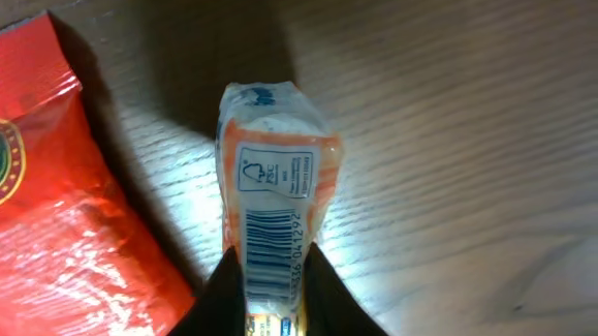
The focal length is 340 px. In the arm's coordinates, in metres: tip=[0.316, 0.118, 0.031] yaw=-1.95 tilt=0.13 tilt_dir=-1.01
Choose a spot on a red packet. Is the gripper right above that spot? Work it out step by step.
Red packet: at (22, 204)
Going straight down, the gripper lands at: (264, 273)
Gap right in the image ≈ -0.070 m
Gap up in the image ≈ 0.016 m
Image right, in the arm's axes = (cos(yaw), sin(yaw)) = (cos(-1.95), sin(-1.95)) = (-0.370, -0.929)
Image up, in the arm's axes = (-sin(yaw), cos(yaw)) = (0.929, -0.370)
Move = gap right · image right + gap up · image up = -0.070 · (-0.370, -0.929) + 0.016 · (0.929, -0.370) = (0.041, 0.059) m
New position = tip + move = (0.316, 0.118) + (0.041, 0.059) = (0.357, 0.177) m
Length of the move = √(0.041² + 0.059²) = 0.072 m
Lined up (within 0.02 m)? 0.072 ≥ 0.02, so no
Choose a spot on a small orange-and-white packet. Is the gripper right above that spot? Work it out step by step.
Small orange-and-white packet: at (277, 177)
Going straight down, the gripper lands at: (264, 273)
Gap right in the image ≈ 0.003 m
Gap up in the image ≈ 0.031 m
Image right, in the arm's axes = (cos(yaw), sin(yaw)) = (cos(-1.95), sin(-1.95)) = (-0.370, -0.929)
Image up, in the arm's axes = (-sin(yaw), cos(yaw)) = (0.929, -0.370)
Move = gap right · image right + gap up · image up = 0.003 · (-0.370, -0.929) + 0.031 · (0.929, -0.370) = (0.028, -0.014) m
New position = tip + move = (0.316, 0.118) + (0.028, -0.014) = (0.344, 0.104) m
Length of the move = √(0.028² + (-0.014)²) = 0.031 m
Lined up (within 0.02 m)? 0.031 ≥ 0.02, so no
